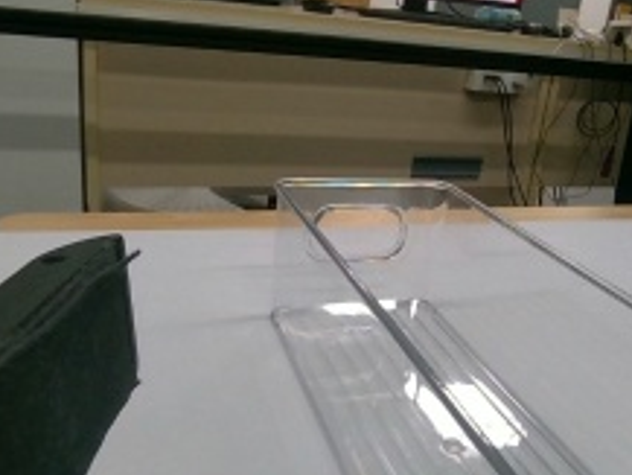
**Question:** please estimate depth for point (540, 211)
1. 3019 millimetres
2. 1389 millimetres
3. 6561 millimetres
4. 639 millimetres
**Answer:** 4. 639 millimetres

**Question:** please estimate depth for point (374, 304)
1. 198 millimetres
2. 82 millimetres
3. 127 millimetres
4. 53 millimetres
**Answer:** 1. 198 millimetres

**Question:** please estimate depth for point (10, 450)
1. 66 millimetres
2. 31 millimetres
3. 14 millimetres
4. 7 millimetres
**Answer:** 1. 66 millimetres

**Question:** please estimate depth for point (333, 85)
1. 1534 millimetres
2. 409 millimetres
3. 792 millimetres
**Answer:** 1. 1534 millimetres

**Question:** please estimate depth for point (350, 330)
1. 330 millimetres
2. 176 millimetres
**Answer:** 1. 330 millimetres

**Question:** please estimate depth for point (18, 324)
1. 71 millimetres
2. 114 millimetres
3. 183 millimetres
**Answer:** 1. 71 millimetres

